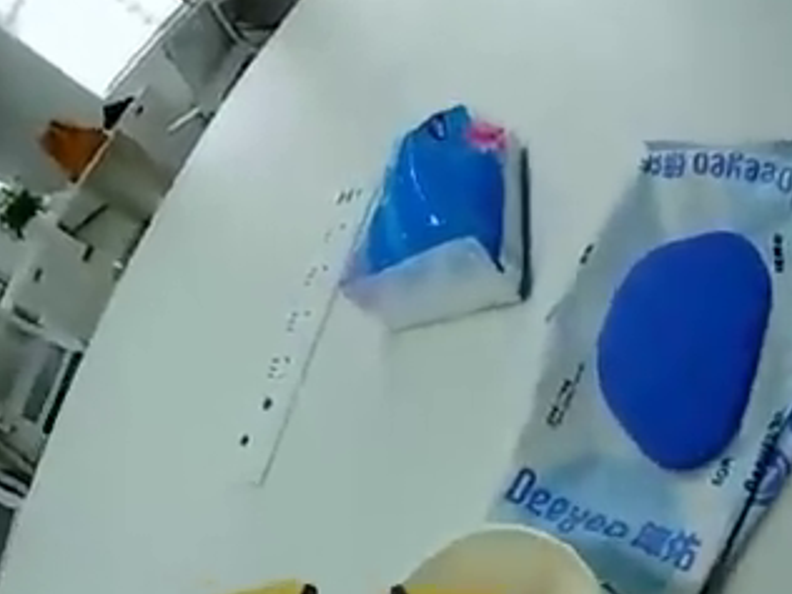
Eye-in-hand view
If we want the long white power strip and the flat blue-and-white wipes pack @ (x=685, y=367) less likely to touch, which way should the long white power strip be nudged sideways in the picture, right or left?
left
If the gripper traveled in a straight line from the camera to each object, which trip would be longer, the flat blue-and-white wipes pack @ (x=685, y=367) or the long white power strip?
the long white power strip
If an ultrasonic sensor beside the lens pinged both, which echo would return first: the flat blue-and-white wipes pack @ (x=685, y=367) or the long white power strip?
the flat blue-and-white wipes pack
Answer true or false: the flat blue-and-white wipes pack @ (x=685, y=367) is to the right of the long white power strip.
true
